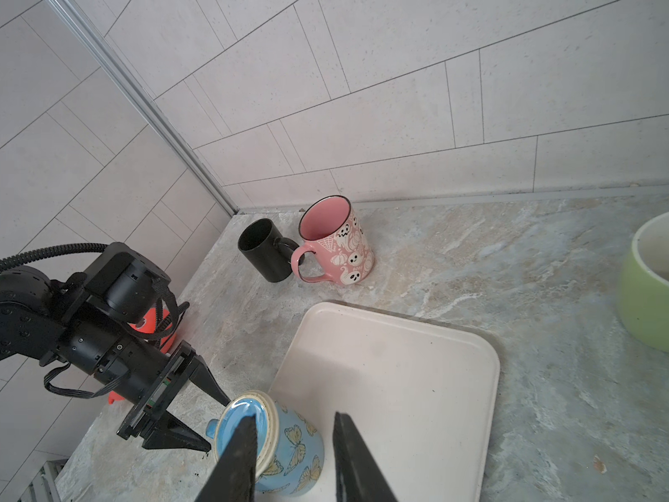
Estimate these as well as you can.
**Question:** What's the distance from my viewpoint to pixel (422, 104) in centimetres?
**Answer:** 43.8 centimeters.

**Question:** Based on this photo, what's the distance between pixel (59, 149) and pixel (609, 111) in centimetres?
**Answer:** 92.3 centimeters.

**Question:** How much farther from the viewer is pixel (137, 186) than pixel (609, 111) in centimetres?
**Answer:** 28.1 centimeters.

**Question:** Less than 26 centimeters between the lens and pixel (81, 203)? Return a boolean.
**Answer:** False

